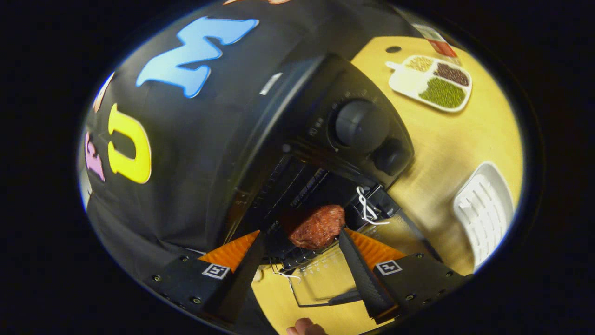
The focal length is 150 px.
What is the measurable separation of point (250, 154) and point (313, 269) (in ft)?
0.952

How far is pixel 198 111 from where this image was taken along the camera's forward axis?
0.299 meters

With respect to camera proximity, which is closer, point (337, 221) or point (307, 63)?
point (307, 63)

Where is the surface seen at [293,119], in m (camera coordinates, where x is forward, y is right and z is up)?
(0.078, -0.003, 0.032)

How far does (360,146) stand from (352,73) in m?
0.054

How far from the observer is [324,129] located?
8.8 centimetres

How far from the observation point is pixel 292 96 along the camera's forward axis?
0.070 m

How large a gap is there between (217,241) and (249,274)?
0.071 m

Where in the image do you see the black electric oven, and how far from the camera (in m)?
(320, 107), 0.077 m

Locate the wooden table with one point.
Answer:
(442,135)

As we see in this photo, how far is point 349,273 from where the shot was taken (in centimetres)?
17.9

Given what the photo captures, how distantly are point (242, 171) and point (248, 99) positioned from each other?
32.2 cm

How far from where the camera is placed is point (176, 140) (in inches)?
12.33

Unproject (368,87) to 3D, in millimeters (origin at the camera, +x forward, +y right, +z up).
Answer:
(77, 47, 63)

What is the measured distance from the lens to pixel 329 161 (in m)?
0.111

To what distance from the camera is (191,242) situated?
1.395ft

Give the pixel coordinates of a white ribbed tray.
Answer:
[483,214]

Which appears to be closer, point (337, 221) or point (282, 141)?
point (282, 141)

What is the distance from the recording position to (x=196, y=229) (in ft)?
1.529

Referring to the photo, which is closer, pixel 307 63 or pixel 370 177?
pixel 307 63
